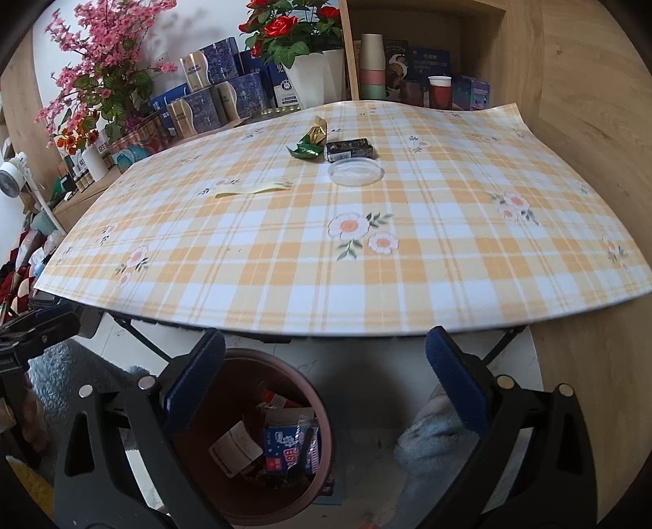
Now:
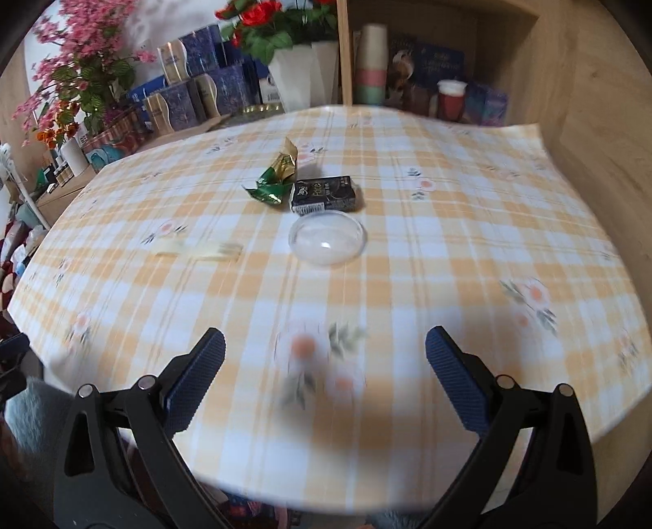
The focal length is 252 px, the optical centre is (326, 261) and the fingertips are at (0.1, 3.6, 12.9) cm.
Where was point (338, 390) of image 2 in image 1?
[379, 247]
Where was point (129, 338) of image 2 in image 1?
[195, 249]
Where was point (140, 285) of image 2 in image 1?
[203, 217]
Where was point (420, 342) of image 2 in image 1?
[432, 219]
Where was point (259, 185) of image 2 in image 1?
[299, 145]
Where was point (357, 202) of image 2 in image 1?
[373, 154]
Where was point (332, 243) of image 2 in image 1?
[360, 174]
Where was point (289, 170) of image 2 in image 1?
[320, 137]
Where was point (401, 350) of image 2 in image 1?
[420, 223]
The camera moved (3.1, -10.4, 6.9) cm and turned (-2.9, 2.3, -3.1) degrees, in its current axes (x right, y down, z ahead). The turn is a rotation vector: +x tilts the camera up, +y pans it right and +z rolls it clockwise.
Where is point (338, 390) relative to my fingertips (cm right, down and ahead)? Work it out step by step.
Match in image 1: (379, 247)
Lens distortion: too large to triangulate
Estimated depth ≈ 14.6 cm
Right of the camera ≈ 0.8 cm
Down from the camera ≈ 8.3 cm
From the fingertips = (right, down, depth) - fingertips = (0.8, 8.3, 14.6) - (0.1, 3.6, 12.9) = (0.7, 4.7, 1.7) cm
Between the fingers? no
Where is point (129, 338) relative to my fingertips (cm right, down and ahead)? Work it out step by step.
Match in image 1: (195, 249)
Lens distortion: too large to triangulate
Estimated depth ≈ 17.2 cm
Right of the camera ≈ -18.3 cm
Down from the camera ≈ 7.2 cm
From the fingertips = (right, down, depth) - fingertips = (-18.3, 7.2, 17.2) - (0.1, 3.6, 12.9) = (-18.4, 3.6, 4.3) cm
Between the fingers? no
